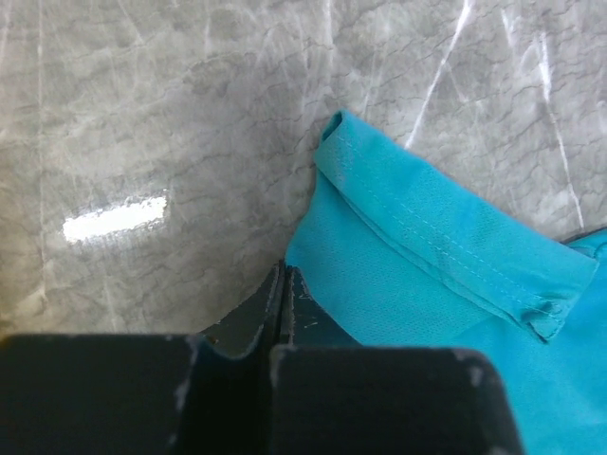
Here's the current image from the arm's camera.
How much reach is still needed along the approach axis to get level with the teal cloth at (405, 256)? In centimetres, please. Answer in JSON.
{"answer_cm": 1.6}
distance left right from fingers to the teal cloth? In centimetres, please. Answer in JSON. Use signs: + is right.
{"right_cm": 5.2}
